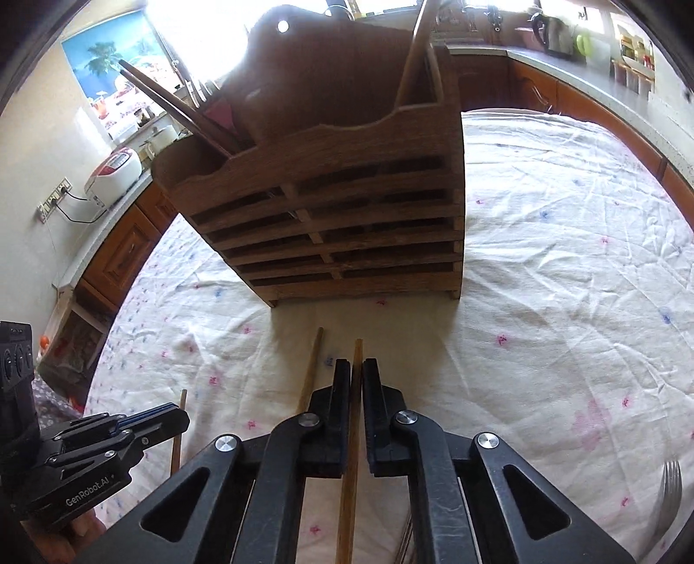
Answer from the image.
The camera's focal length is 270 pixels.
- From this vantage point, how far off is the surface at <431, 127>? (in centimetres) No need to be exact.
= 8
- Between the surface at <261, 344> and the wooden utensil holder at <329, 208>, which is at greater depth?
= surface at <261, 344>
- In this picture, how far from the camera is the surface at <178, 234>? (in centimetres) No need to be exact.
= 35
- Depth check: which is nearer the camera, the surface at <139, 175> or the surface at <237, 180>?
= surface at <237, 180>
- What's the 3D distance the wooden utensil holder at <329, 208> to the surface at <431, 127>? (in centimetres) No need to be exact.
= 6
- What's the depth of the surface at <371, 455> in this frame? (in centimetres) No need to be exact.
= 7
- What is the depth value of the surface at <227, 277>? (in centimetres) No need to be exact.
= 24
